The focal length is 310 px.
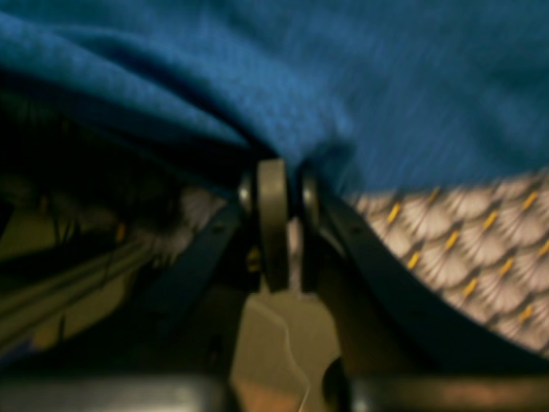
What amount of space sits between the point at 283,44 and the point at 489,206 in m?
0.146

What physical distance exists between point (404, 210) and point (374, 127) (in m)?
0.051

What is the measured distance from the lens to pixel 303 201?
0.321ft

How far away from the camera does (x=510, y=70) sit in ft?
0.525

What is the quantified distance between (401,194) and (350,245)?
0.111 meters

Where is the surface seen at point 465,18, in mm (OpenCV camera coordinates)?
(100, -99, 159)

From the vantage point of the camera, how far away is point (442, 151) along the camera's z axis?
16.3 centimetres

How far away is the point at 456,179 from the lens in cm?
17.1

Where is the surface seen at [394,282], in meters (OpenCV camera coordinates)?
(0.024, 0.016, 0.063)

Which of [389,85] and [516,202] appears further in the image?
[516,202]

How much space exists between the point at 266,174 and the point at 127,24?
0.383 ft

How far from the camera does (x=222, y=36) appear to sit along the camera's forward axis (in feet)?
0.495

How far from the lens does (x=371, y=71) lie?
0.502ft

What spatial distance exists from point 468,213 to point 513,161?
38mm

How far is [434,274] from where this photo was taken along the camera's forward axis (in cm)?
17.4

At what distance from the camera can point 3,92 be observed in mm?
152

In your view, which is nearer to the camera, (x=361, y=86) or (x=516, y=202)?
(x=361, y=86)

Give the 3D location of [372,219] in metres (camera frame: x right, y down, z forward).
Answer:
(0.054, 0.007, 0.170)

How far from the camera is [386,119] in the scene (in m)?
0.155

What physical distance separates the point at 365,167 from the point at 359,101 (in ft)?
0.108
